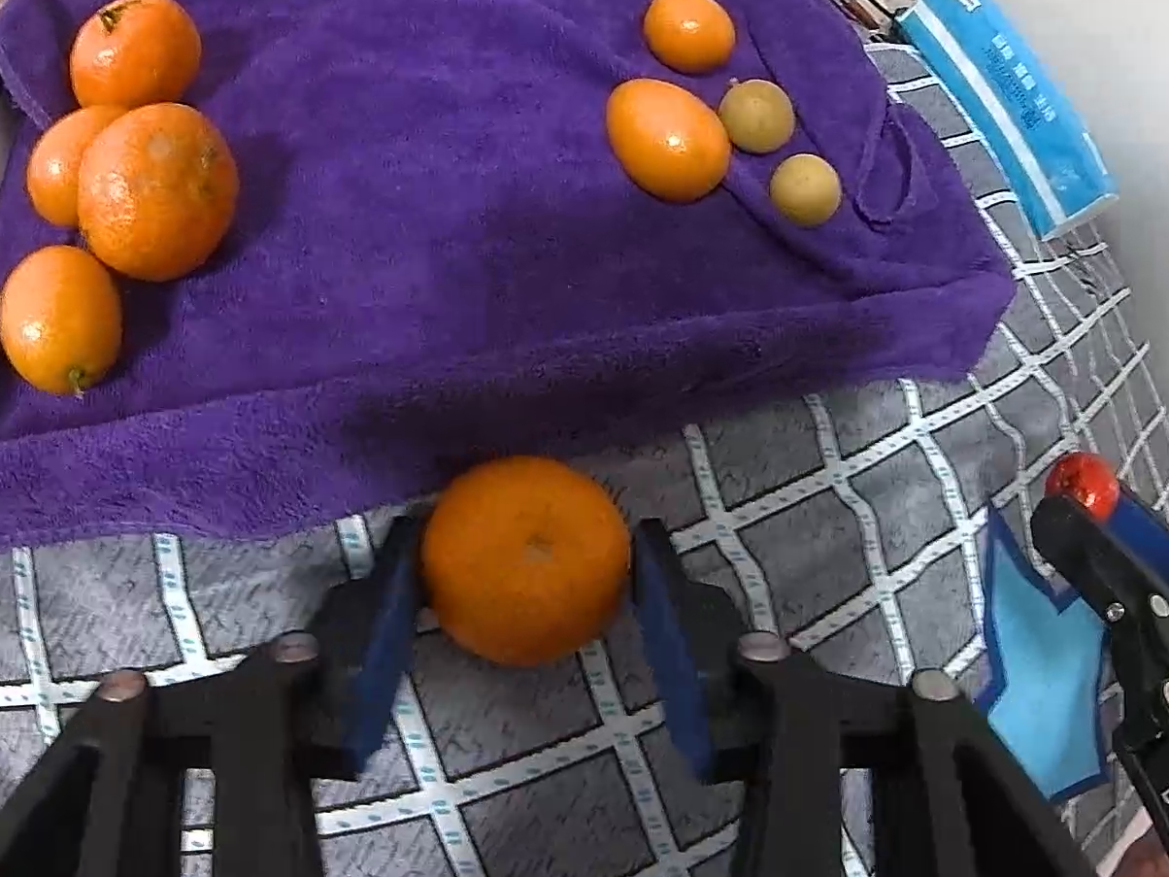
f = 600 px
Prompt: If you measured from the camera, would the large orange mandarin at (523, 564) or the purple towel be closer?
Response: large orange mandarin

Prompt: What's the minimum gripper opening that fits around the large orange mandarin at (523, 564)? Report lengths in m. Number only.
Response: 0.038

